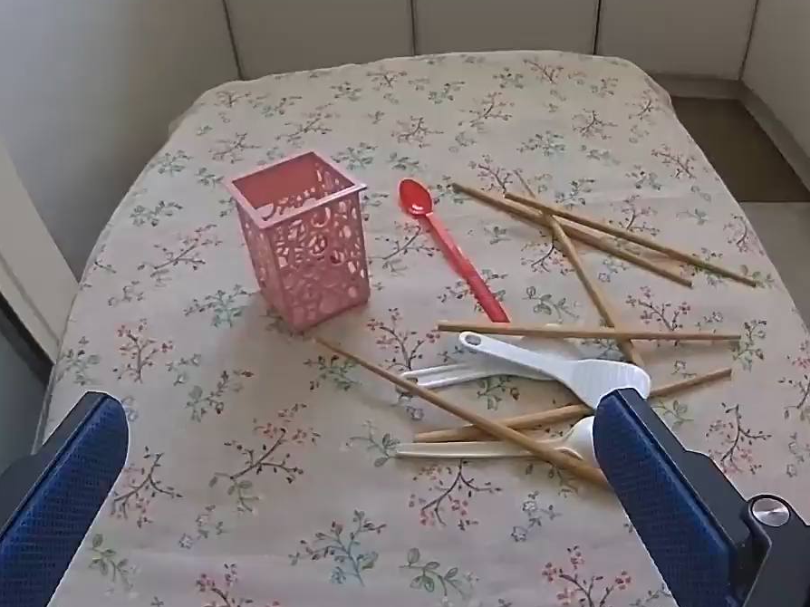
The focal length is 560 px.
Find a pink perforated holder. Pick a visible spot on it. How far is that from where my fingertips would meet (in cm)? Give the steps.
Where the fingertips would meet: pixel (362, 379), depth: about 13.1 cm
Pink perforated holder: pixel (327, 270), depth: about 39.6 cm
Forward = object depth - fingertip depth = 39.6 - 13.1 = 26.5 cm
Right of the fingertips: about -2.5 cm
Down from the fingertips: about -0.9 cm
Straight-line distance = sqrt(forward^2 + right^2 + down^2) = sqrt(26.5^2 + (-2.5)^2 + (-0.9)^2) = 26.6 cm
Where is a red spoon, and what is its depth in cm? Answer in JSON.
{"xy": [418, 200], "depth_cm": 51.3}
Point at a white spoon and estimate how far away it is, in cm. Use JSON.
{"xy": [589, 380], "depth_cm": 34.9}
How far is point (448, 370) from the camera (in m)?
0.377
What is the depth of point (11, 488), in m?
0.070
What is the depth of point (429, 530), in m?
0.297
